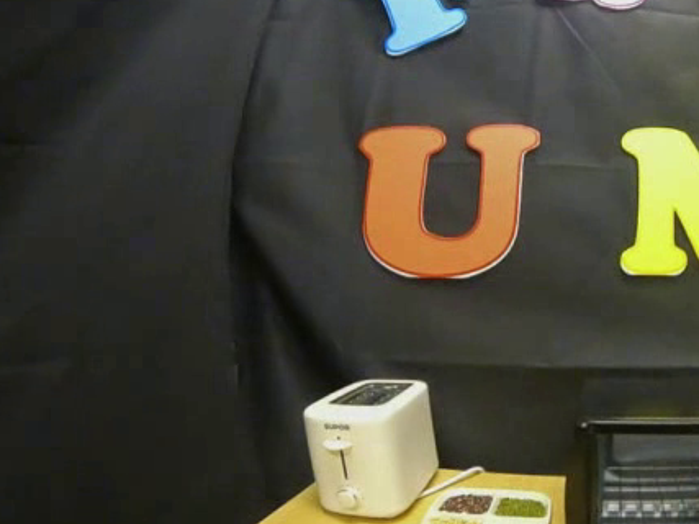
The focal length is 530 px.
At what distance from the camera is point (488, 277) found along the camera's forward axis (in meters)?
0.800

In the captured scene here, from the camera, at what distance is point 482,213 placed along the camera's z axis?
2.693ft

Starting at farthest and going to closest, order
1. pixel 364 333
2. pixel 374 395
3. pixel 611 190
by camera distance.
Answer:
pixel 364 333 > pixel 611 190 > pixel 374 395

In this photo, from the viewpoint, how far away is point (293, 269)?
2.976 feet

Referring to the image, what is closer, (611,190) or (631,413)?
(631,413)

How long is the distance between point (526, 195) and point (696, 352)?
15.57 inches

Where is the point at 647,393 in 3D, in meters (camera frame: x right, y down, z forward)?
(0.307, 0.161, 0.468)

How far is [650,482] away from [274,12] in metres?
1.144

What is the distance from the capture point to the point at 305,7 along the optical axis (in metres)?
0.979

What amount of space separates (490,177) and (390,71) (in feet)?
1.023

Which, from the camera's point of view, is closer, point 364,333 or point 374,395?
point 374,395

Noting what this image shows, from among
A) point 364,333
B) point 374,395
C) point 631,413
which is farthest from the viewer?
point 364,333

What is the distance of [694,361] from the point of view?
2.102ft

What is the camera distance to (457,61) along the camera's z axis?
2.909 feet

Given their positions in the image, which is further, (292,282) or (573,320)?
(292,282)

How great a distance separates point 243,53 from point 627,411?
0.907 meters

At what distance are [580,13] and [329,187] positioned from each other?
57.3 centimetres

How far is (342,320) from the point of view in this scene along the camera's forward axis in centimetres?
88.1

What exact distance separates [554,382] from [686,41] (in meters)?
0.733

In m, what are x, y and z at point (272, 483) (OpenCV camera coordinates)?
(-0.187, 0.446, 0.921)

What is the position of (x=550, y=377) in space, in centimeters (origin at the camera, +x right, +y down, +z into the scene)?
(29.9, 20.0, 73.2)

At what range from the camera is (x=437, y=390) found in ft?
2.640

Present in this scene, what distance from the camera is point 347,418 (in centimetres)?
58.5
